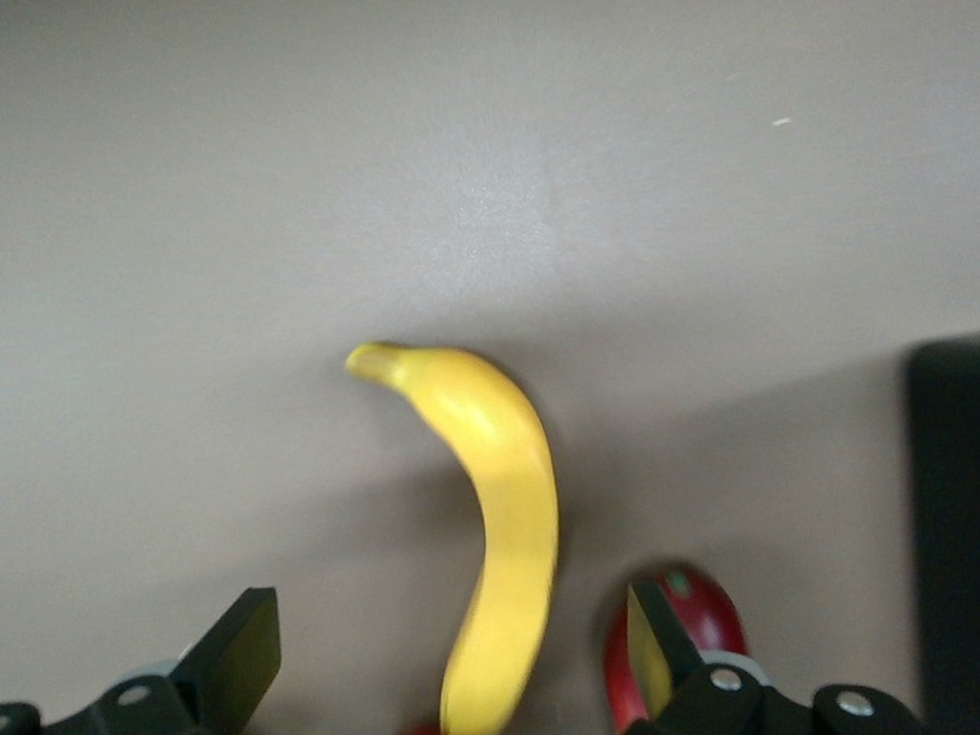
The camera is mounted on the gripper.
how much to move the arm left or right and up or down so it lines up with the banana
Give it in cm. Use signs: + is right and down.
[0.5, -4.0]
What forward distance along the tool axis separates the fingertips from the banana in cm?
7.8
